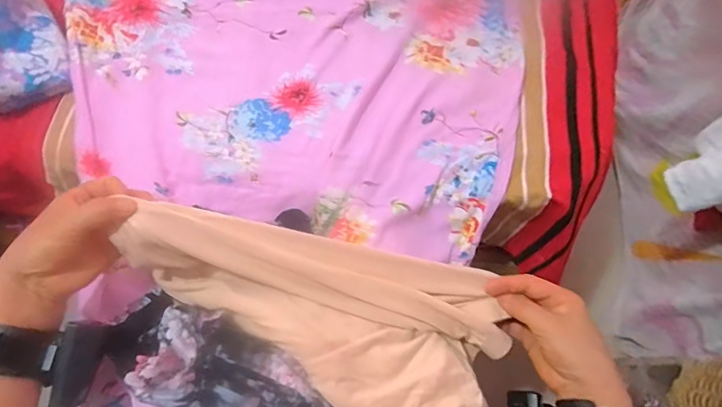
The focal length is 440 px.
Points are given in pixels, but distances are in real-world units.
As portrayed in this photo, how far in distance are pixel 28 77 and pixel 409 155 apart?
1.488 ft

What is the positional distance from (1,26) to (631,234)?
43.23 inches

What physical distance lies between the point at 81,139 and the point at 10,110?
107mm

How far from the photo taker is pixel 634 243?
3.078 feet

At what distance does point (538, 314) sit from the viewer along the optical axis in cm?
43.7

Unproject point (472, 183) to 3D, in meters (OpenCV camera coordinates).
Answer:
(0.121, -0.022, 0.512)

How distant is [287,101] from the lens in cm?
53.2

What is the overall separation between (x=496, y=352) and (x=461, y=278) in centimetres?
7.6

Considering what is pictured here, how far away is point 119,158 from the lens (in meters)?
0.485

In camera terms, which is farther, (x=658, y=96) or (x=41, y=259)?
(x=658, y=96)

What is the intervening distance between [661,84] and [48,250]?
3.408 ft

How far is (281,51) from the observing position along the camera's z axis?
1.818 feet

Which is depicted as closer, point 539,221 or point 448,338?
point 448,338

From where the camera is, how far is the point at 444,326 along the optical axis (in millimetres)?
441

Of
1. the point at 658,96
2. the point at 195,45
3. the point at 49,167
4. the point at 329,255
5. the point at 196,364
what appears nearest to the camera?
the point at 196,364

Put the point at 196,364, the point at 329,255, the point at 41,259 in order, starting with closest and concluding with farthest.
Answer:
the point at 41,259, the point at 196,364, the point at 329,255

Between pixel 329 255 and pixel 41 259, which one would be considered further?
pixel 329 255

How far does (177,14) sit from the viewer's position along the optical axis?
1.849 feet

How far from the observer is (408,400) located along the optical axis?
1.279 ft

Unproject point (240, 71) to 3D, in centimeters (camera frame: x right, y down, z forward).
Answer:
(-15.2, -16.3, 54.0)

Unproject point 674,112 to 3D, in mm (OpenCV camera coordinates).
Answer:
(564, -164, 881)

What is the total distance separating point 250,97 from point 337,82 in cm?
10.7

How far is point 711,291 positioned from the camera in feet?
2.476
